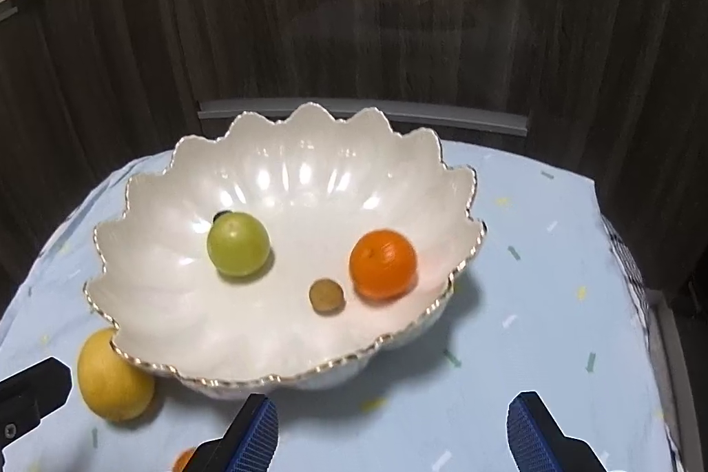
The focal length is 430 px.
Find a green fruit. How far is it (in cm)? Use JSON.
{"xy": [238, 244], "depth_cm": 28.8}
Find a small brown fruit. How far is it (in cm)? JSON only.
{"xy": [326, 296], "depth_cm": 28.2}
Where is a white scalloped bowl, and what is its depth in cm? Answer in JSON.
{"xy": [165, 343], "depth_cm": 25.2}
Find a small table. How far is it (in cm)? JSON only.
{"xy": [558, 295], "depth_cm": 30.1}
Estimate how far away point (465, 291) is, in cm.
31.1
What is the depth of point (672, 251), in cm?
72.7
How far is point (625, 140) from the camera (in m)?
0.587
